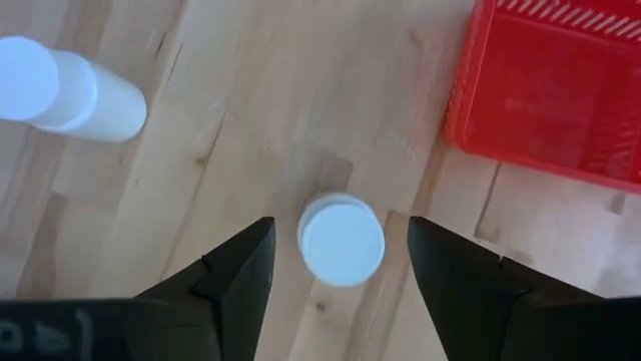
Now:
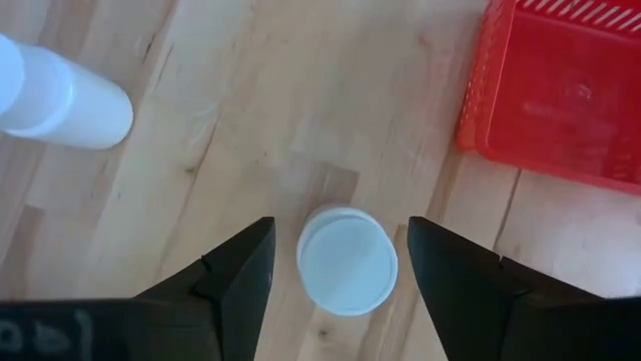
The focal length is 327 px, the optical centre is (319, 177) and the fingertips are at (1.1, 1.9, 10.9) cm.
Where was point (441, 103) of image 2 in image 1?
[429, 99]
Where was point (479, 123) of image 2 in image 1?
[459, 119]
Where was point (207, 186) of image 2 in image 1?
[216, 176]
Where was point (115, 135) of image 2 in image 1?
[131, 129]
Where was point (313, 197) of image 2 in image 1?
[312, 182]
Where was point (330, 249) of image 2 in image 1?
[327, 229]
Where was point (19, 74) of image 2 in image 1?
[54, 79]
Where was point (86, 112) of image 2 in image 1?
[108, 110]
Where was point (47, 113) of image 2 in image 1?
[75, 112]
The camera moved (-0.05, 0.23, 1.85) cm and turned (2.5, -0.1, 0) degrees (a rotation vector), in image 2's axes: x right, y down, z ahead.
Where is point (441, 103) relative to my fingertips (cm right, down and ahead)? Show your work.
Match in image 1: (429, 99)
Lens distortion: small
Without the rotation = (429, 99) rotated by (-2.5, 0.1, 0) degrees = (429, 114)
Parallax in x = 429 − 441 = -12 px
Pixels from centre = 429 − 319 = 110 px
Depth = (focal length × move right − pixels from centre × move ahead) / parallax = (327 × (-0.05) − 110 × 1.85) / (-12) = (-16.35 − 203.5) / (-12) = -219.85 / (-12) = 18.3 cm
Right of the camera = (x − centre x) × depth / focal length = (441 − 319) × 18.3 / 327 = 6.8 cm
Down from the camera = (y − centre y) × depth / focal length = (103 − 177) × 18.3 / 327 = -4.1 cm
From the fingertips = (right, down, depth) − fingertips = (6.8, -4.1, 18.3) − (1.1, 1.9, 10.9) = (5.7, -6.0, 7.4) cm
Between the fingers? no
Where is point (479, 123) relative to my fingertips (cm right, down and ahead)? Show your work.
Match in image 1: (459, 119)
Lens distortion: small
Without the rotation = (459, 119) rotated by (-2.5, 0.1, 0) degrees = (459, 134)
Parallax in x = 459 − 479 = -20 px
Pixels from centre = 459 − 319 = 140 px
Depth = (focal length × move right − pixels from centre × move ahead) / parallax = (327 × (-0.05) − 140 × 1.85) / (-20) = (-16.35 − 259) / (-20) = -275.35 / (-20) = 13.8 cm
Right of the camera = (x − centre x) × depth / focal length = (479 − 319) × 13.8 / 327 = 6.8 cm
Down from the camera = (y − centre y) × depth / focal length = (123 − 177) × 13.8 / 327 = -2.3 cm
From the fingertips = (right, down, depth) − fingertips = (6.8, -2.3, 13.8) − (1.1, 1.9, 10.9) = (5.7, -4.2, 2.9) cm
Between the fingers? no
